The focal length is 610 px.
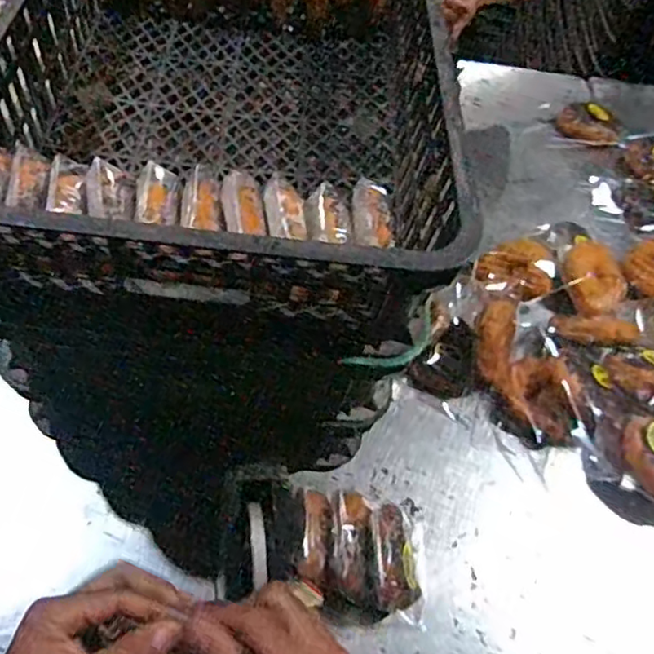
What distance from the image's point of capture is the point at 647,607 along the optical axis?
2.408 ft

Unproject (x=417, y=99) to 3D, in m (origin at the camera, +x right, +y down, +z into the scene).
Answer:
(0.103, -0.265, 0.705)

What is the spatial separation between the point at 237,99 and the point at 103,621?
0.540 metres

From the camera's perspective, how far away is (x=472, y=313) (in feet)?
2.668

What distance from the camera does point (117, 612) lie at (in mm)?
384

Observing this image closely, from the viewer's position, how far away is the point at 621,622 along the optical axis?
71.8cm

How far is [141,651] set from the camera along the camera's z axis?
37.3 cm

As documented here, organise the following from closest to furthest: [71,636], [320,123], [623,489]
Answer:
1. [71,636]
2. [320,123]
3. [623,489]

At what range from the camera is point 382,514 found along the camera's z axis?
652mm

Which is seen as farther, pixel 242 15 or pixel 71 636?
pixel 242 15

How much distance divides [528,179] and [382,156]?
1.680 ft

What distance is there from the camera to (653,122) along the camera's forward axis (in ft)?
3.904

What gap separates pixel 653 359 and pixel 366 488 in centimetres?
38.4

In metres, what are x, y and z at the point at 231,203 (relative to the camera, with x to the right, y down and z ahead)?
(-0.076, -0.098, 0.469)

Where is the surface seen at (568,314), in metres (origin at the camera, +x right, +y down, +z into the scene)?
(0.317, -0.023, 0.876)

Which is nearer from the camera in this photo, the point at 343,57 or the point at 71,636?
the point at 71,636

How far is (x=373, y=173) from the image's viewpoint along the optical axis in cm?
64.3

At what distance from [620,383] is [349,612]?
41.9 cm

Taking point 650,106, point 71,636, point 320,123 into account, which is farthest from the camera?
point 650,106

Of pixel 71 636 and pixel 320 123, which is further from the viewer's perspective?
pixel 320 123

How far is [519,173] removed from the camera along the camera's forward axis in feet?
3.566

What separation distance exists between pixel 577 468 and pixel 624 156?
602 millimetres

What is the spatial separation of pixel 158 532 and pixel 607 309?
2.134ft
